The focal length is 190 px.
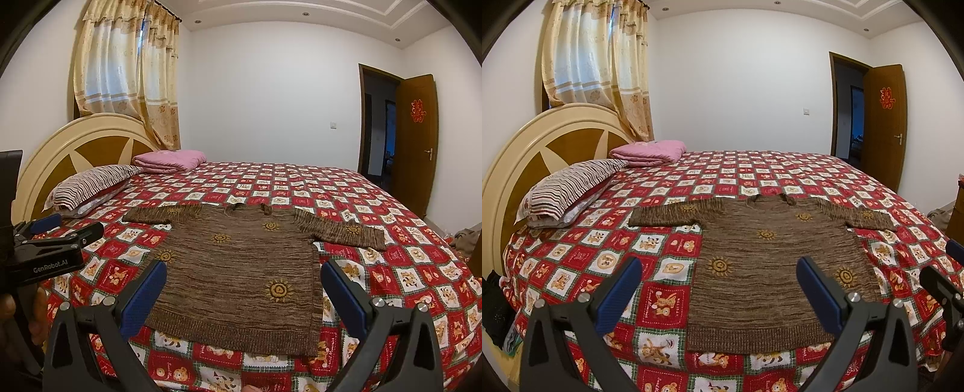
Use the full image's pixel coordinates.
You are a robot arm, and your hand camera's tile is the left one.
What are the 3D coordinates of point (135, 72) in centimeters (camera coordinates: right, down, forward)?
(-95.5, -120.6, 111.1)

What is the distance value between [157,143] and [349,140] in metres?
2.397

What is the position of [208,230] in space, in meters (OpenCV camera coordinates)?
(-0.100, 0.069, 0.539)

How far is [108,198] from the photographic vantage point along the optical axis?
2.602 ft

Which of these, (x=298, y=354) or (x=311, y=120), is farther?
(x=311, y=120)

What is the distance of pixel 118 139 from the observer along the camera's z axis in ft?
3.801

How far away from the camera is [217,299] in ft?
1.048

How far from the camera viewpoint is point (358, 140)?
6.888 ft

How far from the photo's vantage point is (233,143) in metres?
2.293

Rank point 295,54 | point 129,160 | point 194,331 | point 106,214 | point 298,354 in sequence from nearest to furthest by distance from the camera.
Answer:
1. point 298,354
2. point 194,331
3. point 106,214
4. point 129,160
5. point 295,54

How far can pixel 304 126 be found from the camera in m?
2.148

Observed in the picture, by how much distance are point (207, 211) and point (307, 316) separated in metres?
0.497

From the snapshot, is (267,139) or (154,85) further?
(267,139)

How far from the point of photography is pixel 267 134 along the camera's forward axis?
222.2 cm

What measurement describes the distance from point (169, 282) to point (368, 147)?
4487 mm

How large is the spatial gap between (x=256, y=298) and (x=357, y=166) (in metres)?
2.605

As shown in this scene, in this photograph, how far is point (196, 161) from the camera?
1.447m
